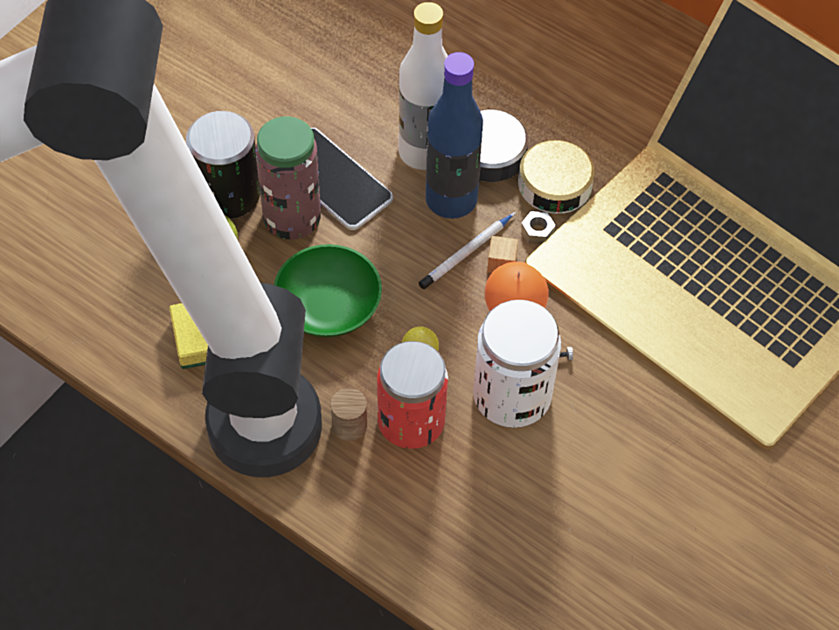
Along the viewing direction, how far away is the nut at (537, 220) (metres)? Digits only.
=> 1.83
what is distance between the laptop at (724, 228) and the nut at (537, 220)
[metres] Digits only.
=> 0.21
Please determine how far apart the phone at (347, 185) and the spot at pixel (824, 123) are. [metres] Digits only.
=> 0.53
